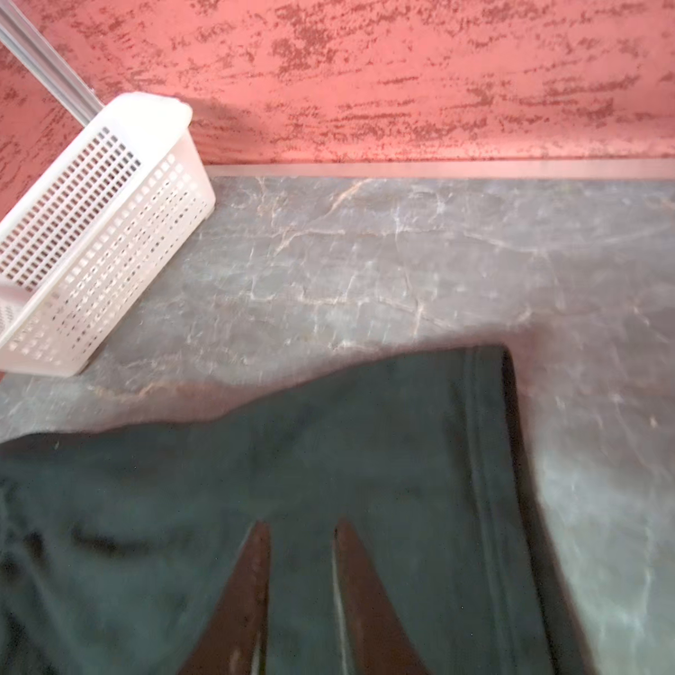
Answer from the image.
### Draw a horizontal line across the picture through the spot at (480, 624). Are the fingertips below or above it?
Above

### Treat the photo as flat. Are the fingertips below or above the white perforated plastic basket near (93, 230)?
Below

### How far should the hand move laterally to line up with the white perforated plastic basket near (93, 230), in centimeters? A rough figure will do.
Left 19cm

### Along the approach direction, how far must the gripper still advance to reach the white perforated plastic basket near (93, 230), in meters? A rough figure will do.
0.31m

